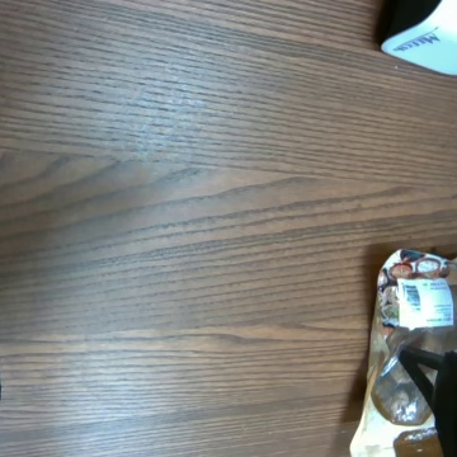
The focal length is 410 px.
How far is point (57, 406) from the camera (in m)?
0.292
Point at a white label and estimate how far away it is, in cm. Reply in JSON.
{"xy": [424, 293], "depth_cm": 33.8}
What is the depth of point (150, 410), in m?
0.317
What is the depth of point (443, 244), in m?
0.373
